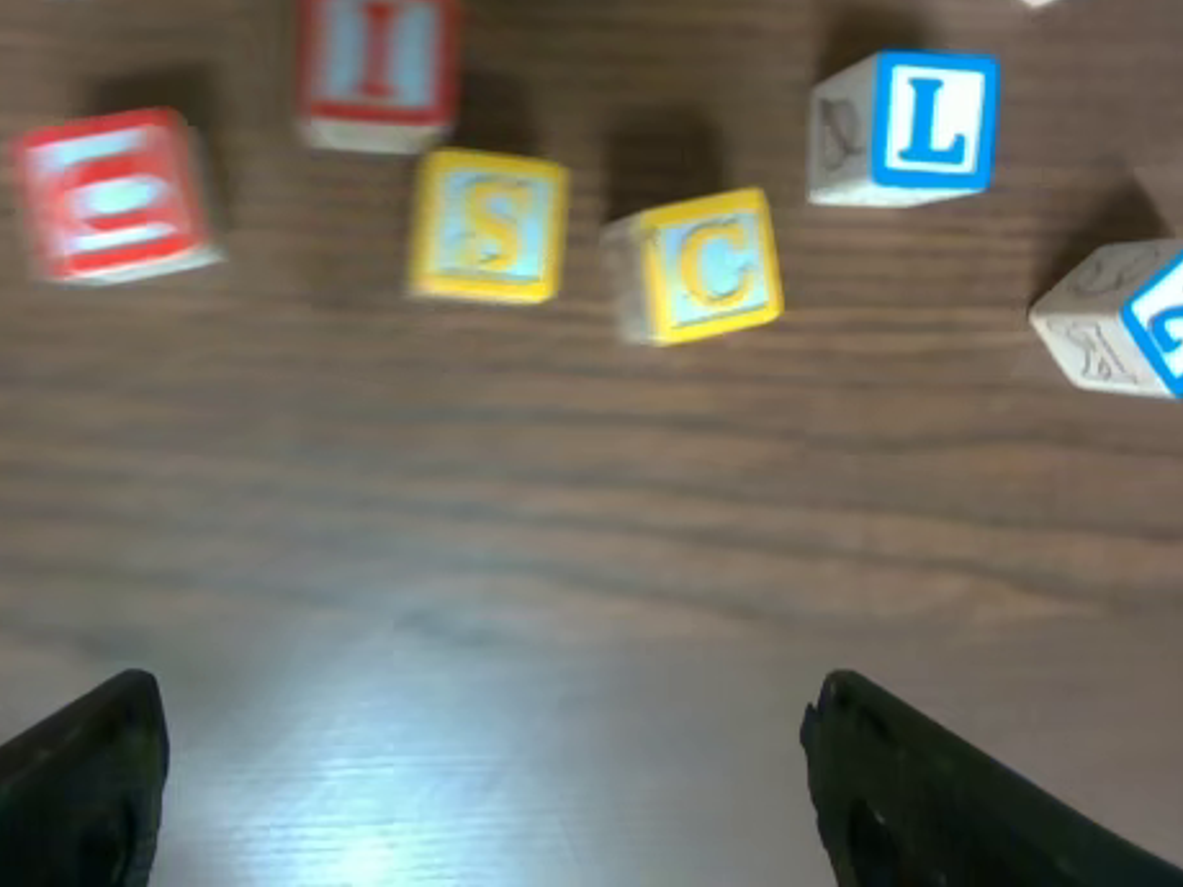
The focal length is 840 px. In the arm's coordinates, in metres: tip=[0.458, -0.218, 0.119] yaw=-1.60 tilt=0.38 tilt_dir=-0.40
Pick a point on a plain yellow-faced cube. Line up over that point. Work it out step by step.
Plain yellow-faced cube: at (489, 227)
Where the gripper would land: (407, 508)
Gap right in the image ~ 0.015 m
Gap up in the image ~ 0.067 m
Image right, in the arm's axes = (cos(yaw), sin(yaw)) = (cos(-1.60), sin(-1.60)) = (-0.029, -1.000)
Image up, in the arm's axes = (-sin(yaw), cos(yaw)) = (1.000, -0.029)
Move = gap right * image right + gap up * image up = 0.015 * (-0.029, -1.000) + 0.067 * (1.000, -0.029) = (0.067, -0.017) m
Goal = tip + move = (0.458, -0.218) + (0.067, -0.017) = (0.525, -0.235) m
Distance to move = sqrt(0.067**2 + (-0.017)**2) = 0.069 m
Lined up before the move (within 0.02 m)? 0.069 >= 0.02, so no
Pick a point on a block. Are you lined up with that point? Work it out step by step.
Block: at (901, 137)
Where the gripper would land: (407, 508)
Gap right in the image ~ 0.109 m
Gap up in the image ~ 0.090 m
Image right, in the arm's axes = (cos(yaw), sin(yaw)) = (cos(-1.60), sin(-1.60)) = (-0.029, -1.000)
Image up, in the arm's axes = (-sin(yaw), cos(yaw)) = (1.000, -0.029)
Move = gap right * image right + gap up * image up = 0.109 * (-0.029, -1.000) + 0.090 * (1.000, -0.029) = (0.087, -0.112) m
Goal = tip + move = (0.458, -0.218) + (0.087, -0.112) = (0.545, -0.330) m
Distance to move = sqrt(0.087**2 + (-0.112)**2) = 0.142 m
Lined up (within 0.02 m)? 0.142 >= 0.02, so no
